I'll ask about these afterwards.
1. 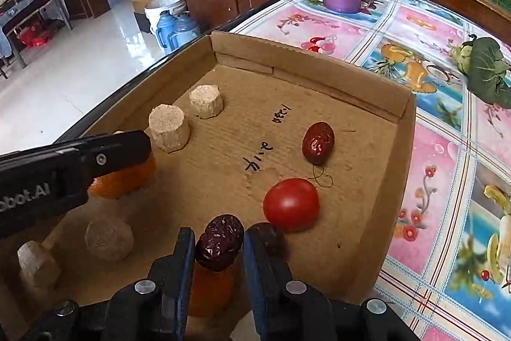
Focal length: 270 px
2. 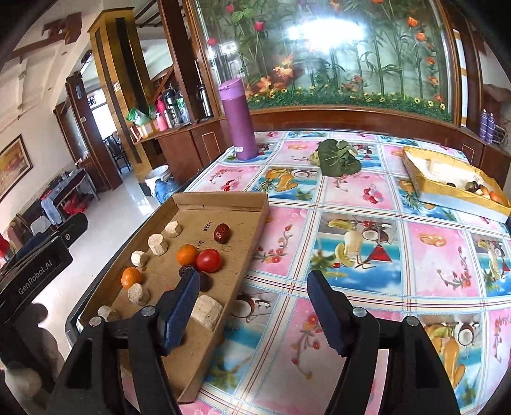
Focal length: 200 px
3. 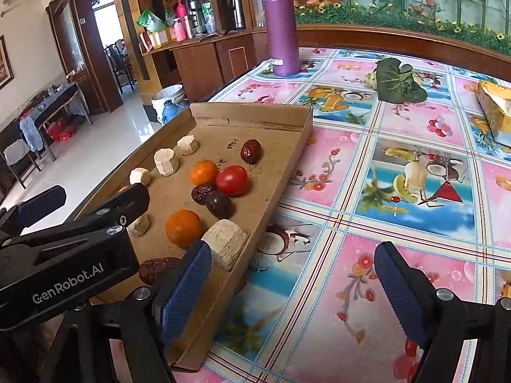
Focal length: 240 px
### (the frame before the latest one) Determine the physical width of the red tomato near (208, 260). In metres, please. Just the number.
0.034

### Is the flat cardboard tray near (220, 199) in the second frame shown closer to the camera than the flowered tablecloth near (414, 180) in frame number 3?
no

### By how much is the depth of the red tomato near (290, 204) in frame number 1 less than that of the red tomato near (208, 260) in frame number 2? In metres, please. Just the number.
0.098

